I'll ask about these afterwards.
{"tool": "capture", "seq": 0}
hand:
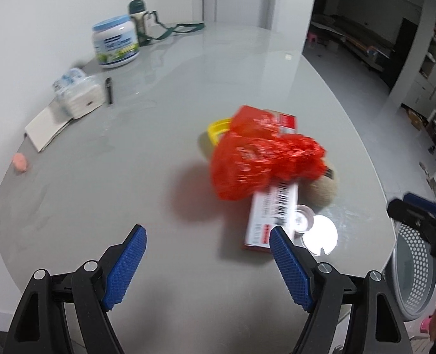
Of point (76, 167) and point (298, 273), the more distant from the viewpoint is point (76, 167).
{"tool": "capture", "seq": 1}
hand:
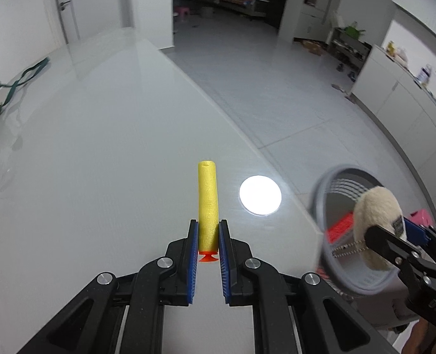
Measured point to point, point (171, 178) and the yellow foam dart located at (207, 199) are 14.1 cm apart.
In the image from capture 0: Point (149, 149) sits 30.2 cm from the camera.
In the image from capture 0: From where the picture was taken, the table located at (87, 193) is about 25.2 cm away.
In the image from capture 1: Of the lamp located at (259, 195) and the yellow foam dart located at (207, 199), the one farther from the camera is the lamp.
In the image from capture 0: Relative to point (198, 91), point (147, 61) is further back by 9.8 cm.
